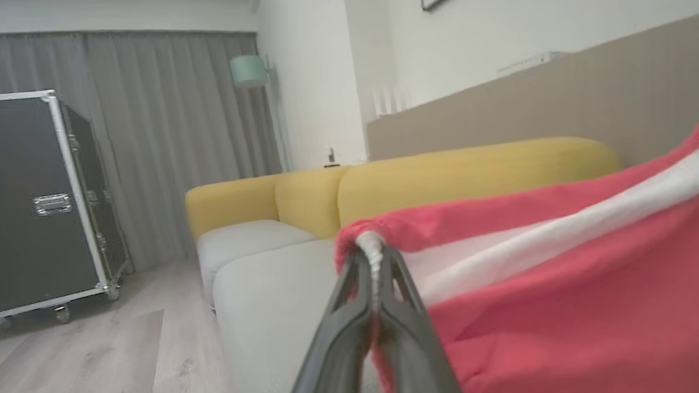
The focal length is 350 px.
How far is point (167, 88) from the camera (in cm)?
300.3
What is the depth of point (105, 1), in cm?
267.4
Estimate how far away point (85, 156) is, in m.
2.164
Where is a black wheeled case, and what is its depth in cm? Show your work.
Pixel: (8, 200)
Edge pixels: (11, 93), (25, 312)
Apparent span = sqrt((25 - 11)^2 + (312 - 93)^2) = 219 px
True span ≈ 116.5 cm
Distance = focal length * true span / apparent span = 350 * 116.5 / 219 = 186.2 cm
